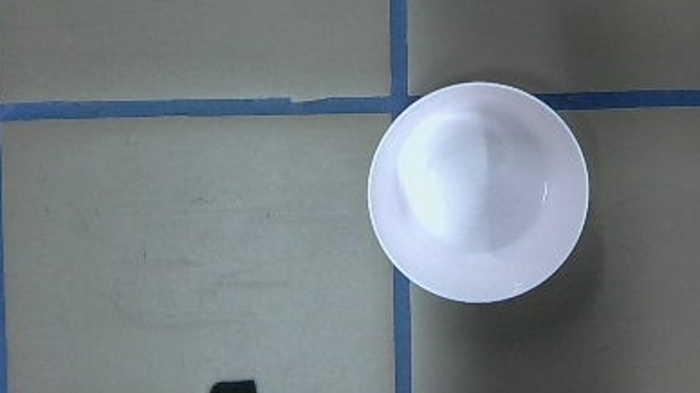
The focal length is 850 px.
Can you estimate how wide the pink bowl actually is?
4.8 inches
Tell me the distance from the viewpoint to the pink bowl.
19.3 inches
